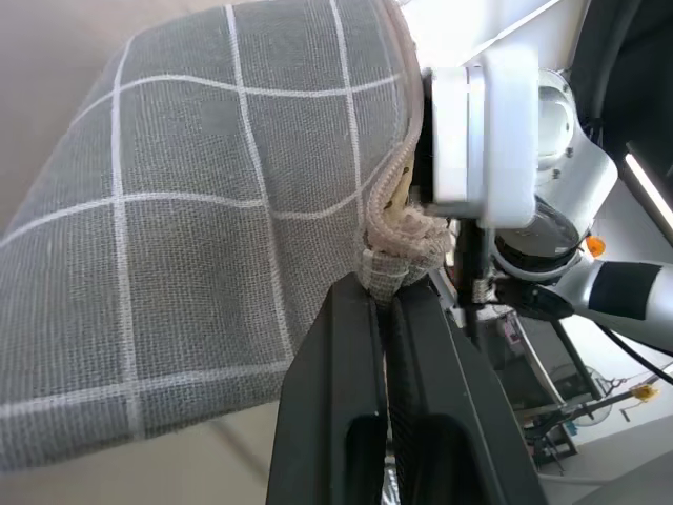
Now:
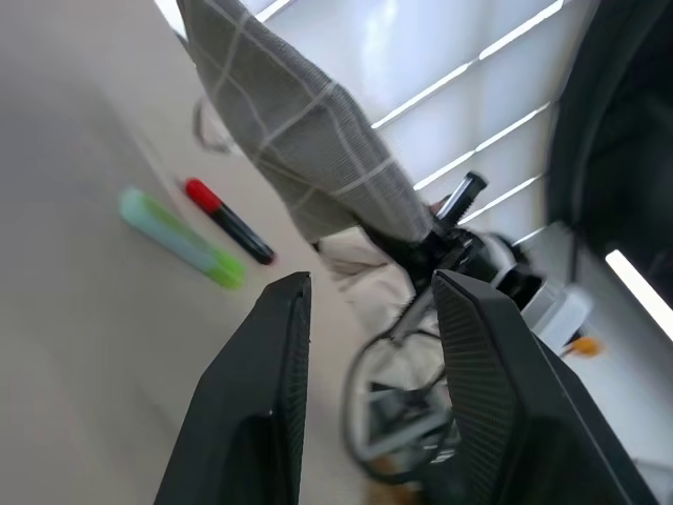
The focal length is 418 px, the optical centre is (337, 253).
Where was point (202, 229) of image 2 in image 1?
hidden
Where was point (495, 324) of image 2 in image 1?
on the gripper
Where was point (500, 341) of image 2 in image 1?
on the gripper
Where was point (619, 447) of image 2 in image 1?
on the gripper
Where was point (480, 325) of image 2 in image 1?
on the gripper
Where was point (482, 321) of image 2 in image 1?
on the gripper
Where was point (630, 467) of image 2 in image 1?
on the gripper
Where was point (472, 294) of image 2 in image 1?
on the gripper
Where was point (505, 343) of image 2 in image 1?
on the gripper
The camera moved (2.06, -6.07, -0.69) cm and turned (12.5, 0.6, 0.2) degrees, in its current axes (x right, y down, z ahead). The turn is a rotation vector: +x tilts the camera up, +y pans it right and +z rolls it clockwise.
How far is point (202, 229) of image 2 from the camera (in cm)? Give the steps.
In image 1: hidden, so can't triangulate
Estimated depth ≈ 34.9 cm
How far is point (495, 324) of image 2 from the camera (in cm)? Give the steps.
In image 1: it moves with the camera, so can't triangulate
Estimated depth ≈ 7.1 cm
